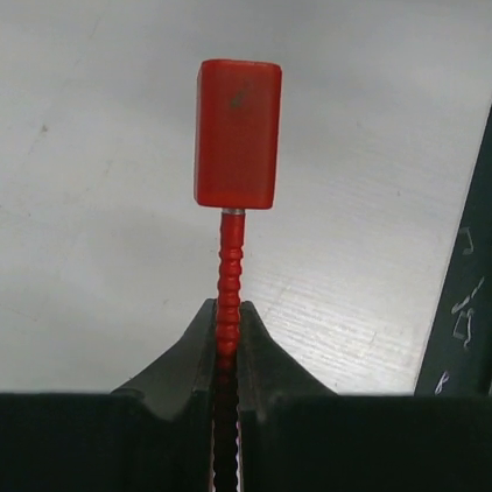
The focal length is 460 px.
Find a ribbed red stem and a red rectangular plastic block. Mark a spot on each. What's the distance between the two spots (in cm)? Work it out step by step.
Ribbed red stem: pixel (231, 224), depth ≈ 10.5 cm
Red rectangular plastic block: pixel (239, 90), depth ≈ 9.6 cm
Offset in the image plane ≈ 2.8 cm
Depth offset = 10.5 - 9.6 = 0.9 cm
Straight-line distance = √(offset in the image plane² + depth offset²) = √(2.8² + 0.9²) = 2.9 cm
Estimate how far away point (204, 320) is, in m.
0.12
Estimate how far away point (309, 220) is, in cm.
24.4
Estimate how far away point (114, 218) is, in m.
0.25
